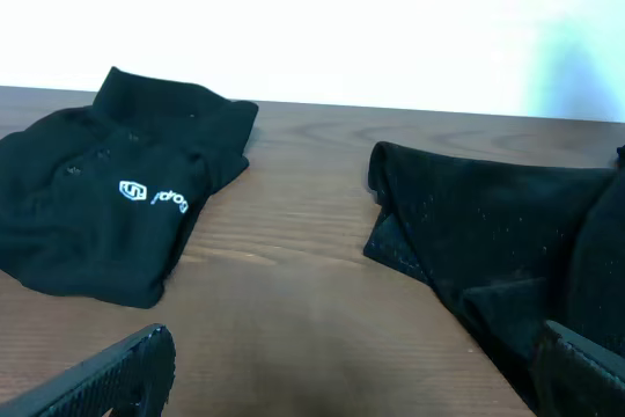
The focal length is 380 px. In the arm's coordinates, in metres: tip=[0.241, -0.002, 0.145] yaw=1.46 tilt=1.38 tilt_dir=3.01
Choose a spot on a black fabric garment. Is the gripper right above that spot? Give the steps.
Black fabric garment: pixel (94, 183)
Where the gripper would land: below the image
Gap right in the image ≈ -0.209 m
Gap up in the image ≈ 0.217 m
Image right, in the arm's axes = (cos(yaw), sin(yaw)) = (cos(1.46), sin(1.46)) = (0.111, 0.994)
Image up, in the arm's axes = (-sin(yaw), cos(yaw)) = (-0.994, 0.111)
Move = gap right · image right + gap up · image up = -0.209 · (0.111, 0.994) + 0.217 · (-0.994, 0.111) = (-0.239, -0.184) m
New position = tip + move = (0.241, -0.002) + (-0.239, -0.184) = (0.002, -0.186) m
Distance to move = √((-0.239)² + (-0.184)²) = 0.302 m
Lined up (within 0.02 m)? 0.302 ≥ 0.02, so no
